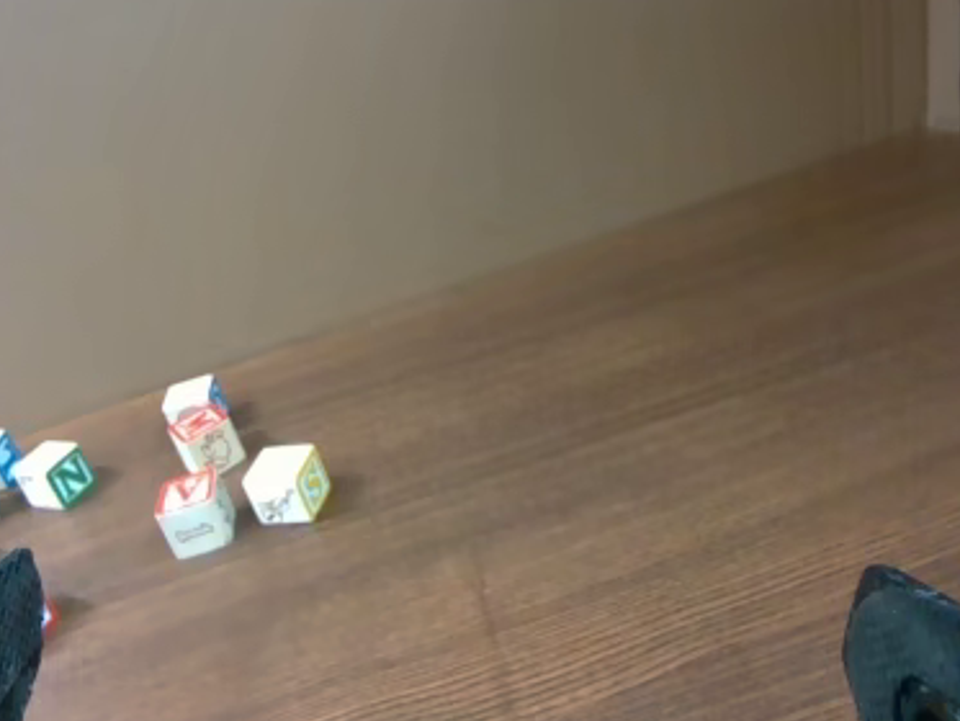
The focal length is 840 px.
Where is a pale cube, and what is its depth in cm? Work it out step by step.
Pixel: (284, 482)
Edges: (246, 488), (328, 480)
Size in pixels = √((328 − 246)² + (488 − 480)²) = 82 px
Physical size ≈ 4.2 cm
Distance from the camera = focal length × physical size / size in pixels = 840 × 4.2 / 82 = 43.0 cm
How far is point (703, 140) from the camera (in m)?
0.65
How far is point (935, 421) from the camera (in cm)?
38.0
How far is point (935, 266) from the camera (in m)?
0.50
